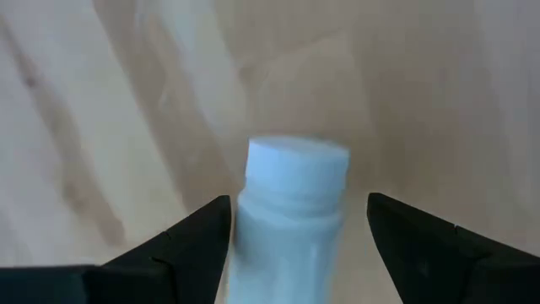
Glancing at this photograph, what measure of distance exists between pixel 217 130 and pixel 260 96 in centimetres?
2.4

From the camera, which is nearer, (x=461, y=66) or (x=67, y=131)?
(x=461, y=66)

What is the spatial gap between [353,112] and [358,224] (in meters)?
0.049

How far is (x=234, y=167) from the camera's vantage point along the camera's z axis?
12.2cm

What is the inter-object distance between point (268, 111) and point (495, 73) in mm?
89

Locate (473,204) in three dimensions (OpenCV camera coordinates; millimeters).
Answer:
(85, 21, 115)

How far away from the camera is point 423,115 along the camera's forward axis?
0.109m

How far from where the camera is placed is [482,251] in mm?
60

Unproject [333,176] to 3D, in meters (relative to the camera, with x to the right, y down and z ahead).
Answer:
(0.021, 0.007, 0.092)

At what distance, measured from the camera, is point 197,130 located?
0.395 feet

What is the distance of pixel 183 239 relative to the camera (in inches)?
2.72

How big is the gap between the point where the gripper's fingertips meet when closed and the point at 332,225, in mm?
20

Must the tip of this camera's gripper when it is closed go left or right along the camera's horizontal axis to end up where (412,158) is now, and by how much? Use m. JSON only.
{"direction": "right", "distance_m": 0.048}

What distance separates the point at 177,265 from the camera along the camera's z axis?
61mm

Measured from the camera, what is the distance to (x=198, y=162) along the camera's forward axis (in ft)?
0.405

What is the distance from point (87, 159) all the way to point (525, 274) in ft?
0.513

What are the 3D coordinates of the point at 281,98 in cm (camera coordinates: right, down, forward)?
(0.4, -2.4, 11.4)

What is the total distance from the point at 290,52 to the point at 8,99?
0.133 meters

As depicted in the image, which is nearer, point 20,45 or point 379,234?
point 379,234

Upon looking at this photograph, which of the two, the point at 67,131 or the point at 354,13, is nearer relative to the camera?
the point at 354,13

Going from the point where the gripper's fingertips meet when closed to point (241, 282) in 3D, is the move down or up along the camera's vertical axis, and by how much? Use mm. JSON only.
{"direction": "down", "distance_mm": 28}

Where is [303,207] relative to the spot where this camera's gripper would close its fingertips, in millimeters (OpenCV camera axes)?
(0, -2, -19)

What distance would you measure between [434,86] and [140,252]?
11.6 centimetres

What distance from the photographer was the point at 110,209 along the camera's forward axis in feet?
0.437

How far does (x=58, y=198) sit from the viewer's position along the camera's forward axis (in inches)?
5.33
